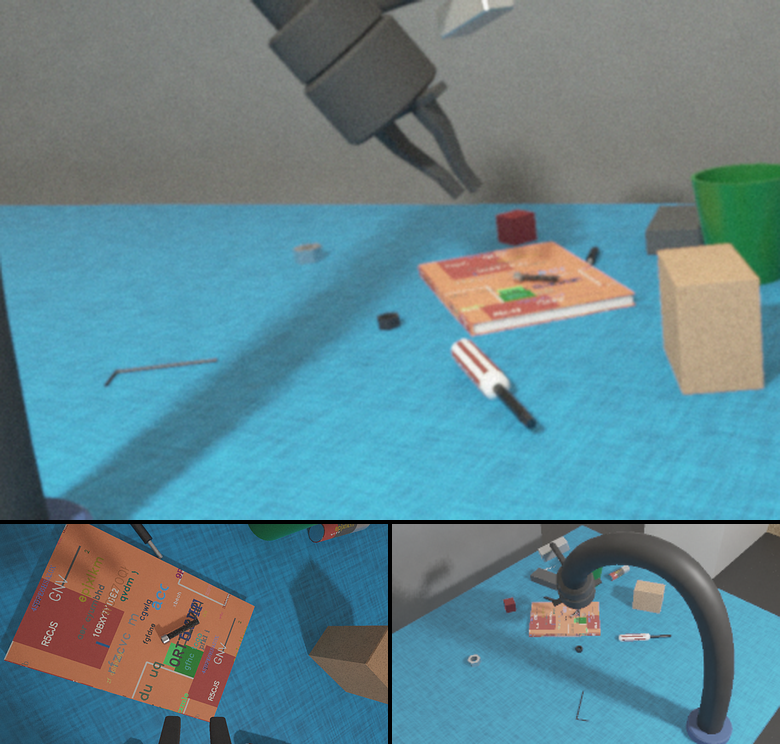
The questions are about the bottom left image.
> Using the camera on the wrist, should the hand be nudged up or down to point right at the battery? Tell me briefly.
Up, in the image.
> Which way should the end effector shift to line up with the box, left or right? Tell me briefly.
The box? right.
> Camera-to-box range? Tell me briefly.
Roughly 20.0 centimetres from the viewpoint.
